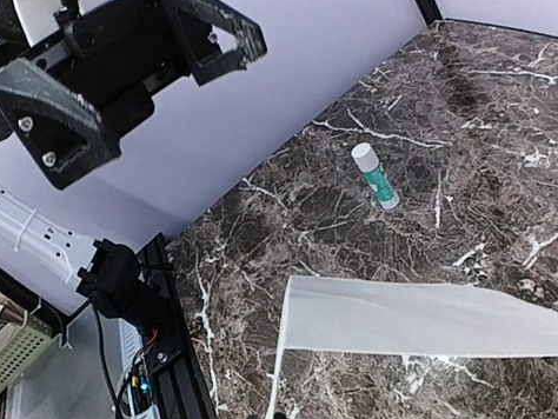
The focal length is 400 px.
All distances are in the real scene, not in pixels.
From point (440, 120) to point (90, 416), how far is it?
0.671m

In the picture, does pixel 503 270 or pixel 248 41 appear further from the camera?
pixel 503 270

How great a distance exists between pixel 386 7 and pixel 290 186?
0.437m

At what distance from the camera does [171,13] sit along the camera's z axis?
0.189 m

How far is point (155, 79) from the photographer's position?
21.9 cm

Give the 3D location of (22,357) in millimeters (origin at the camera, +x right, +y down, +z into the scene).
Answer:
(-549, 314, 705)

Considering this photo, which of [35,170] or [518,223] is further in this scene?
[35,170]

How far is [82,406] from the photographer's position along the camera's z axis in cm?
53.6

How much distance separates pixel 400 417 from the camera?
0.303 metres

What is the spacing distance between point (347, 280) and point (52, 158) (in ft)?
1.094

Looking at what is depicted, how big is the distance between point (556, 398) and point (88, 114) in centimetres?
34.9

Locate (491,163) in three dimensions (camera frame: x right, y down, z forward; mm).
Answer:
(247, -56, 425)

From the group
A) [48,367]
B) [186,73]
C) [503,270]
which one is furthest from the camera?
[48,367]

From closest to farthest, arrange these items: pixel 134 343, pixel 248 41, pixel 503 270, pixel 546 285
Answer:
pixel 248 41
pixel 546 285
pixel 503 270
pixel 134 343

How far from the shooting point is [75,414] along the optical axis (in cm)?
52.9

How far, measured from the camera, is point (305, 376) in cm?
38.4

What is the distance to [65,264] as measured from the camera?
45.6cm

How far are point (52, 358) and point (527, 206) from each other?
0.835m

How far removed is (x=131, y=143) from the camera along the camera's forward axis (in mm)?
651

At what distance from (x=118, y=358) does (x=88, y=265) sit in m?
0.188

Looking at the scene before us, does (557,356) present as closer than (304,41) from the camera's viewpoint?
Yes

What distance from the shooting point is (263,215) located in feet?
1.992

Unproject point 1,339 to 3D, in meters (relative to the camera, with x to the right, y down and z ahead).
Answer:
(-0.565, 0.262, 0.659)
